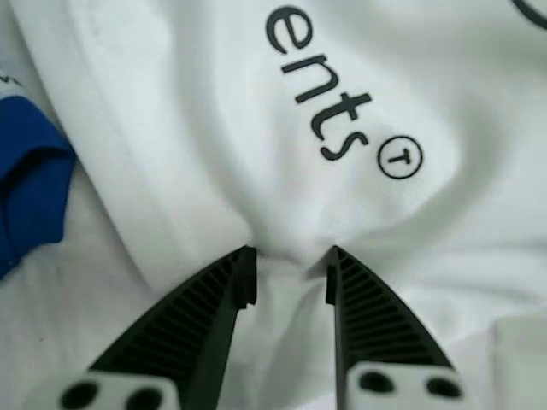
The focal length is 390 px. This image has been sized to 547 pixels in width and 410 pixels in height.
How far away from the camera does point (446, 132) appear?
143 mm

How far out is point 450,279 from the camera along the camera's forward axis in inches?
5.86

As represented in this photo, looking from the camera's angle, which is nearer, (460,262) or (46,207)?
(46,207)

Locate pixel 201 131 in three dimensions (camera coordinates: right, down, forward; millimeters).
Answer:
(-25, -27, 136)

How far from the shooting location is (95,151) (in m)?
0.13

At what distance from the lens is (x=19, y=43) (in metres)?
0.12

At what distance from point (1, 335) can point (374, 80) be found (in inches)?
6.58

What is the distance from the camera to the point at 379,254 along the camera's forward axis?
14.5 centimetres

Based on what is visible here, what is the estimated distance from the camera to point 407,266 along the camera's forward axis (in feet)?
0.48

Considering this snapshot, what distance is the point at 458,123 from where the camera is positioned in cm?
14.3

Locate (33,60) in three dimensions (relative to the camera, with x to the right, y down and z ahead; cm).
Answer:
(-7.8, -4.8, 12.6)

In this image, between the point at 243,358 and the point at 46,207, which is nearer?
the point at 46,207

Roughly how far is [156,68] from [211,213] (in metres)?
0.05

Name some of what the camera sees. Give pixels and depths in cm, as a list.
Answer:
- white shirt [214, 128]: 13.5 cm

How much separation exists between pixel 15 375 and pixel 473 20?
20.7 cm

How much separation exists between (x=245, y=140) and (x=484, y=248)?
98 mm

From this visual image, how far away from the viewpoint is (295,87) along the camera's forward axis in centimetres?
13.8
